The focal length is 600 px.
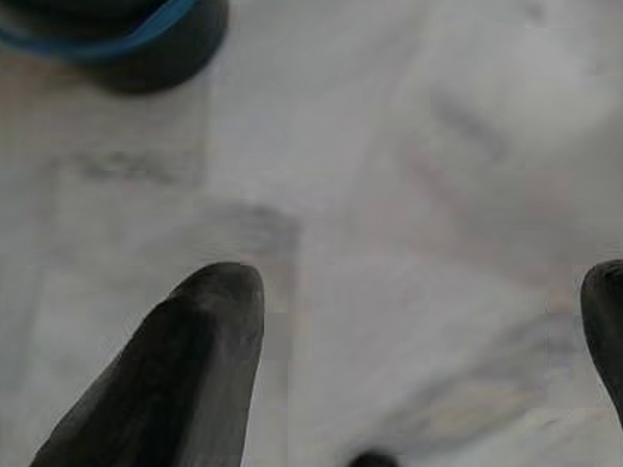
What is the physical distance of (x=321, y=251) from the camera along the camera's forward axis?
28.59 inches

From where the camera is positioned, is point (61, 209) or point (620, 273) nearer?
point (620, 273)

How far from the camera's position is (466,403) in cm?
67.3

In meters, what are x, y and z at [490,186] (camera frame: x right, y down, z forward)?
(0.217, -0.058, 0.731)

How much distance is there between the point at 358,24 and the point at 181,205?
333 mm

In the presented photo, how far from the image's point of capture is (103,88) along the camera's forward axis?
0.814 metres

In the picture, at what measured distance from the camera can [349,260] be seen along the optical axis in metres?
0.720

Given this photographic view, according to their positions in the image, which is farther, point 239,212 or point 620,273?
point 239,212

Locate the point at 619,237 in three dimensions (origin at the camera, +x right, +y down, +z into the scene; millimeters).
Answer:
(369, 5, 713)

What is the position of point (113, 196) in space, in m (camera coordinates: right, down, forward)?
(-0.254, -0.048, 0.787)

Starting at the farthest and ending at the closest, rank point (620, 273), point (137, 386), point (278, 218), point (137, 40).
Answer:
point (278, 218)
point (137, 40)
point (620, 273)
point (137, 386)

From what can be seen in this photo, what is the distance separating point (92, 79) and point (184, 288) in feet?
2.554

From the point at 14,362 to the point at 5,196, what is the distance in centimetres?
22.4

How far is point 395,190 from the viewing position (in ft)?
2.414

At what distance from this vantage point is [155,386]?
62 millimetres

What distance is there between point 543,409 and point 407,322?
0.179 meters

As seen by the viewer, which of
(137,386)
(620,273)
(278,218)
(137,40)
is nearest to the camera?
(137,386)

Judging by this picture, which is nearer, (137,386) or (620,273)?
(137,386)

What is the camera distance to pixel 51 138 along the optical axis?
82.9 cm

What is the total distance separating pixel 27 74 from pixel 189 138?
264 millimetres

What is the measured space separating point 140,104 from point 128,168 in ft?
0.297

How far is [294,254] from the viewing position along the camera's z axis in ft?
2.389

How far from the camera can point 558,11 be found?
0.797m
